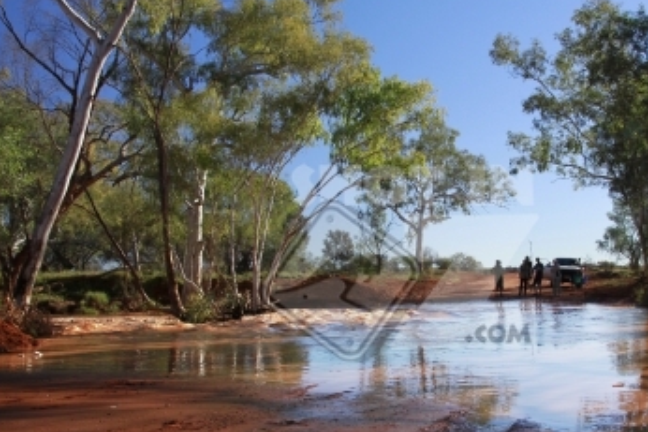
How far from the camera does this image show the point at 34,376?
10.1m

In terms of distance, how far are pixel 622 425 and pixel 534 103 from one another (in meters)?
28.1

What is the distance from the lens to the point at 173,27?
22731mm

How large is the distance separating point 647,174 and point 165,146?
19.4 meters

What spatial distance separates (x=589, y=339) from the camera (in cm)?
1432

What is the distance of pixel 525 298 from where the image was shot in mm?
34700

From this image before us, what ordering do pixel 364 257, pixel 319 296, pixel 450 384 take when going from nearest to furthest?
pixel 450 384 < pixel 319 296 < pixel 364 257

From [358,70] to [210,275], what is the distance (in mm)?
10550

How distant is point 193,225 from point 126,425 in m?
19.1

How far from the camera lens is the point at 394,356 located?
1233 cm

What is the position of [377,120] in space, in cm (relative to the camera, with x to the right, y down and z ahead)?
(186, -325, 2382)

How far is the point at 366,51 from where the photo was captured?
24.7 m

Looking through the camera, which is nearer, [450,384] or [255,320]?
[450,384]

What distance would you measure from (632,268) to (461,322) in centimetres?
2537

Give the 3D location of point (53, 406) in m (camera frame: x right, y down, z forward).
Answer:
(-2.82, 2.02, 7.48)

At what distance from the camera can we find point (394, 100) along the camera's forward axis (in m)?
23.7

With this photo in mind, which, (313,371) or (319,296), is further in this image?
(319,296)

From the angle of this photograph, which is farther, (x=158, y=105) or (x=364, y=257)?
(x=364, y=257)

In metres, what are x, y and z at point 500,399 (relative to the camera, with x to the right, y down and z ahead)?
(2.03, 2.11, 7.65)

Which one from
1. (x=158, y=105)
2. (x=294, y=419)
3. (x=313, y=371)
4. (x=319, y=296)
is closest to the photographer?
(x=294, y=419)

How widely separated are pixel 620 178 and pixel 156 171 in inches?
793

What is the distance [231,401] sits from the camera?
25.7 feet

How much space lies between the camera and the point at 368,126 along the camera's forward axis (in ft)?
78.1
